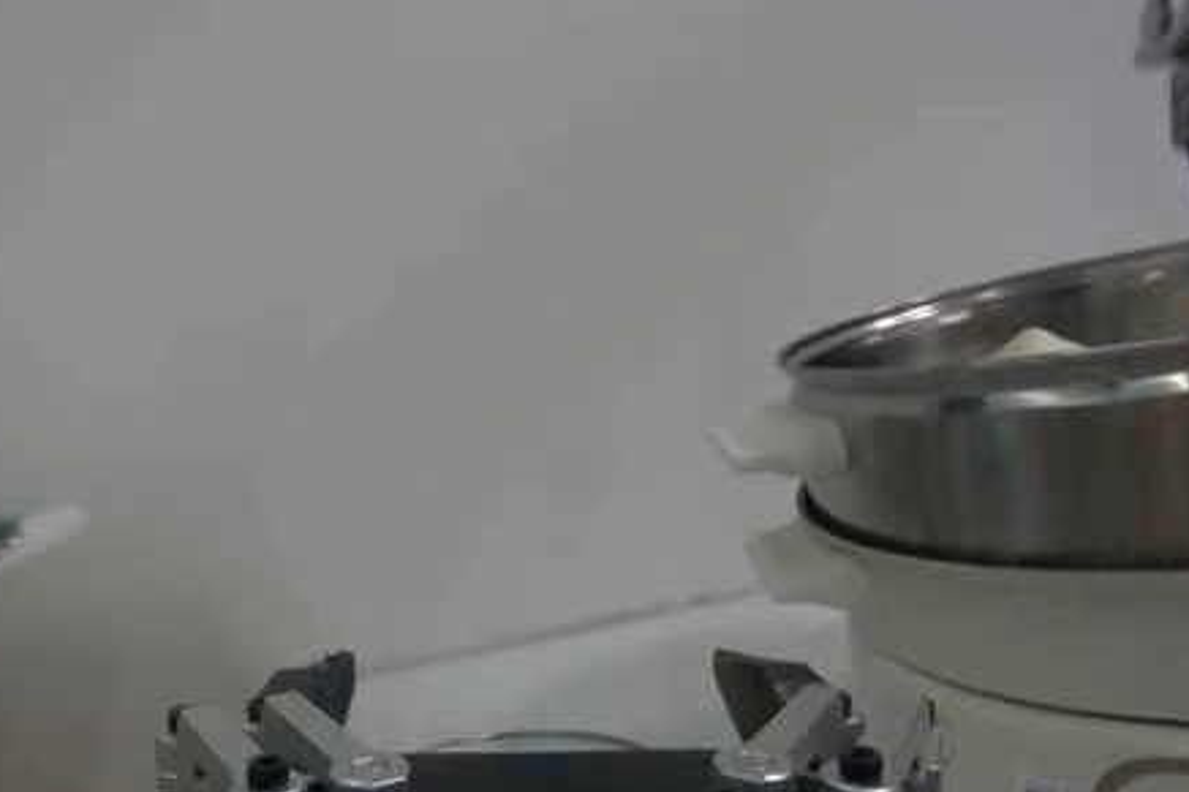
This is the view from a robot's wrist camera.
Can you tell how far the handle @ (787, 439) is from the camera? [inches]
14.4
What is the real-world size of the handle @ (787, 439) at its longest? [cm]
5.5
